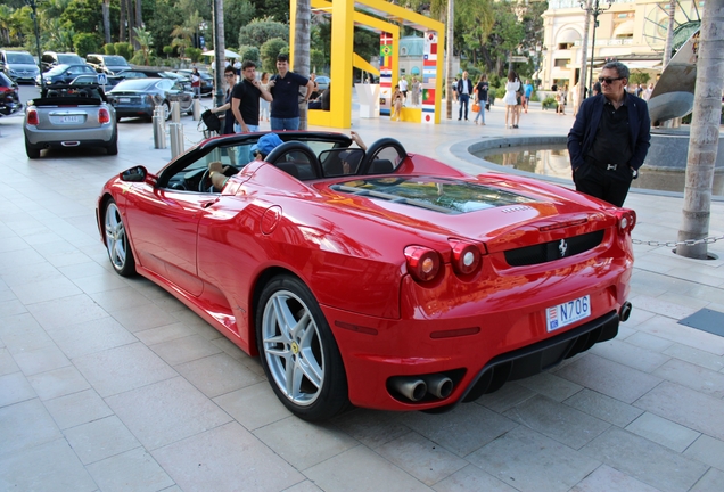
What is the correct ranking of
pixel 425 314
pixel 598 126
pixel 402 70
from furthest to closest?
pixel 402 70 → pixel 598 126 → pixel 425 314

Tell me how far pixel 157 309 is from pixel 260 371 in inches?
54.8

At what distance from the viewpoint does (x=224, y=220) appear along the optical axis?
356 cm

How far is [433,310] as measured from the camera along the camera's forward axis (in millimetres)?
2551

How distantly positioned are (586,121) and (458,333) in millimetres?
3352

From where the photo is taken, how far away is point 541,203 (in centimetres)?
339

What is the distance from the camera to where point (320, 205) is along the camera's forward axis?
308 centimetres

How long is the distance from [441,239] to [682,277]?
3.99m

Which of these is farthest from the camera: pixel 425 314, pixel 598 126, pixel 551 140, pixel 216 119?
pixel 551 140

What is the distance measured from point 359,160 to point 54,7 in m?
66.7

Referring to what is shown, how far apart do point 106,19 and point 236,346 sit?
186ft

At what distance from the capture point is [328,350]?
111 inches

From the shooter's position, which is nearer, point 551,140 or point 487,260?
point 487,260

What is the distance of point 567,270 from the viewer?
2.98 m

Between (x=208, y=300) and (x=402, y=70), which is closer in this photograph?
(x=208, y=300)

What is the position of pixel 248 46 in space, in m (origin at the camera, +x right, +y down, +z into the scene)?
(-8.20, -14.47, 45.16)

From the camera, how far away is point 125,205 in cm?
494

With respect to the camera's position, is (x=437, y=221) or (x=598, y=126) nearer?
(x=437, y=221)

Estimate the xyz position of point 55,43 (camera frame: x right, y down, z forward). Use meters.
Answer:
(-26.34, -17.35, 53.53)

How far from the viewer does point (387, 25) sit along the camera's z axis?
24.8 m

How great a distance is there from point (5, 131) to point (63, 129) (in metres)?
6.70

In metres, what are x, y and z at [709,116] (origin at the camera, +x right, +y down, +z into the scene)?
(3.39, -1.26, 6.09)

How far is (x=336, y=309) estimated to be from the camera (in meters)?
2.73
